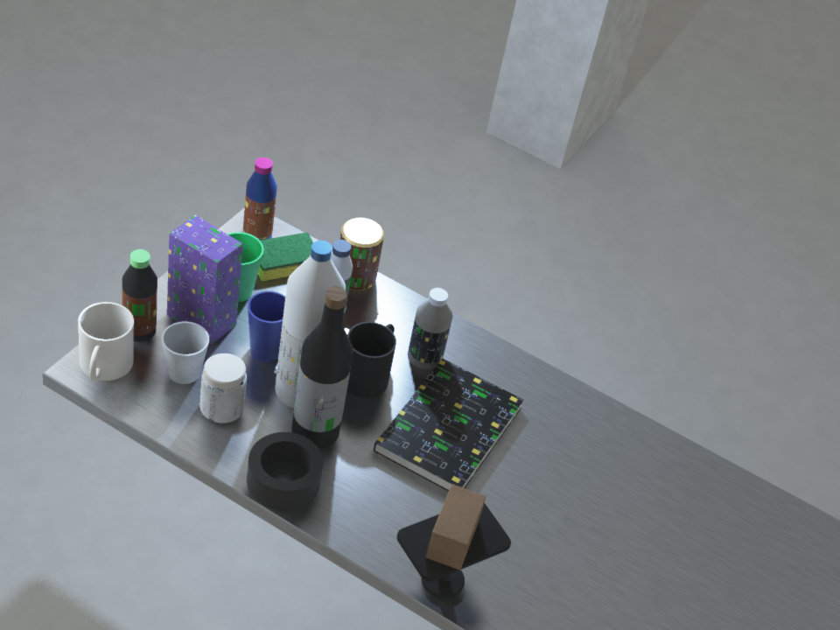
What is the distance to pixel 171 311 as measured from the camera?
228.9 cm

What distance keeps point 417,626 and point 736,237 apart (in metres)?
1.734

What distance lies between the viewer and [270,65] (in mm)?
4403

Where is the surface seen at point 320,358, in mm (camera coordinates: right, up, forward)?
(-145, -63, 2017)

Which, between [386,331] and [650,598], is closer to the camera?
[650,598]

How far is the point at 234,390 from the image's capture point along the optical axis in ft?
6.912

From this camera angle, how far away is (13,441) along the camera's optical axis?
320.3cm

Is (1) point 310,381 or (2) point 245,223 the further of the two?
(2) point 245,223

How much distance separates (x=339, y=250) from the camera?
2.264 metres

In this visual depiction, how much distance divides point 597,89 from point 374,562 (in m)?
2.469

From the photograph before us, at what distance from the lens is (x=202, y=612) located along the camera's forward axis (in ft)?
9.704

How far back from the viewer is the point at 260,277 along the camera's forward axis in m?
2.395

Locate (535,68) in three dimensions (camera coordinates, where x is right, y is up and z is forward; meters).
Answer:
(0.342, 0.727, 4.079)

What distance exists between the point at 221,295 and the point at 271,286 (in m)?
0.189

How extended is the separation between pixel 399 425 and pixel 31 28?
2695mm

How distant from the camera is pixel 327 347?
6.593 ft

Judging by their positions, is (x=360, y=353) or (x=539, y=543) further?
(x=360, y=353)
